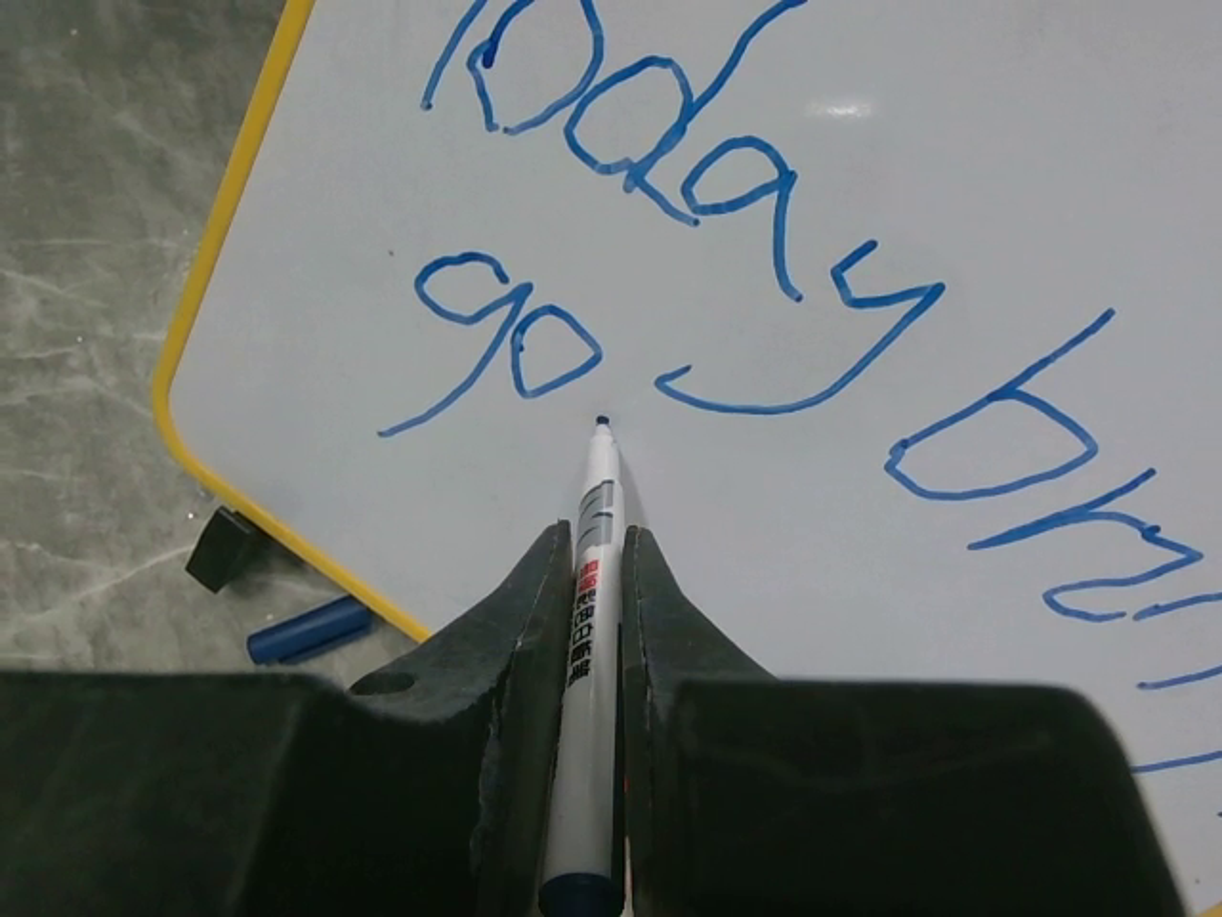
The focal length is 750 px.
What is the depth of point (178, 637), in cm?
25.2
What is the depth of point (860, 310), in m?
0.176
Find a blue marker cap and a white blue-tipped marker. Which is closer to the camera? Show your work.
Blue marker cap: at (306, 629), depth ≈ 25.0 cm
White blue-tipped marker: at (592, 574), depth ≈ 13.8 cm
Compare the depths: 13.8 < 25.0
Closer to the camera: white blue-tipped marker
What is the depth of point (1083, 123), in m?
0.153
